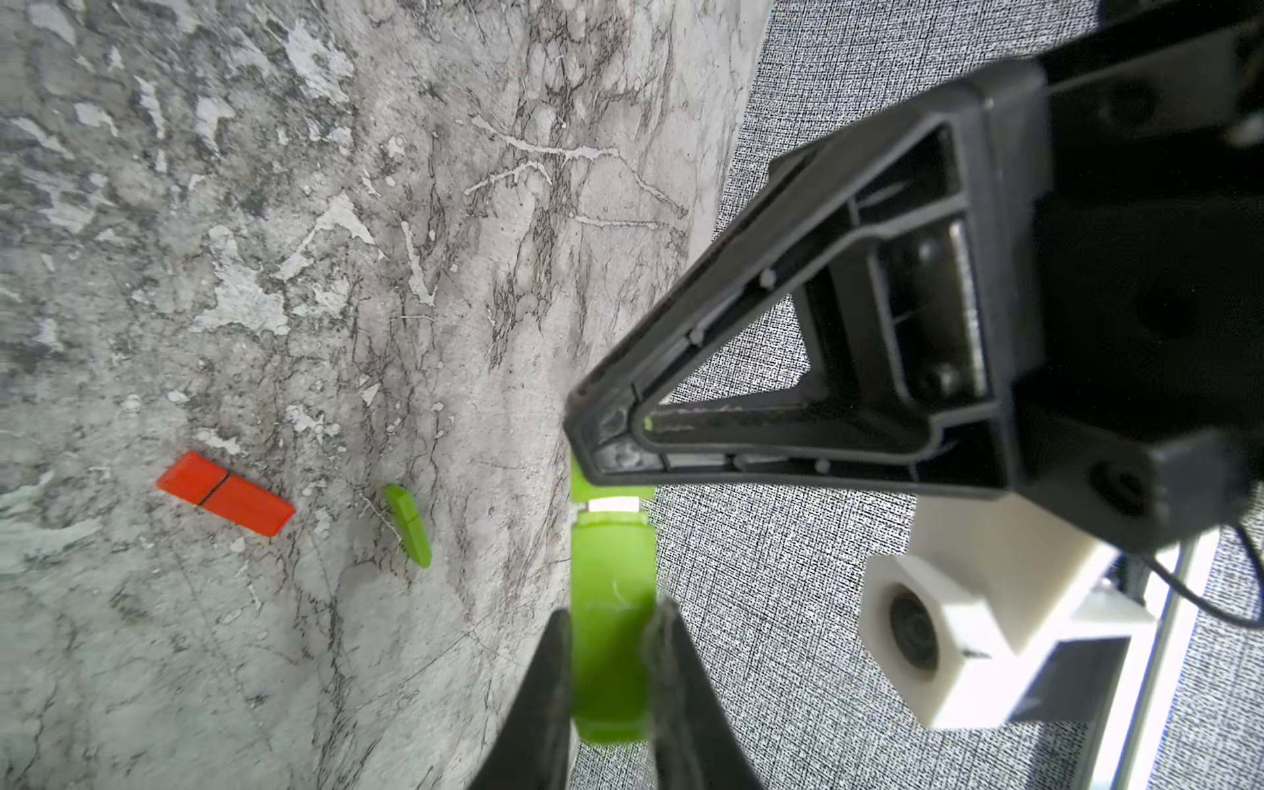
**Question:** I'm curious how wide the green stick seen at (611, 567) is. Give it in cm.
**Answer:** 1.7 centimeters

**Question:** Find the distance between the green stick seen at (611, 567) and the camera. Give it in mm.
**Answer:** 88 millimeters

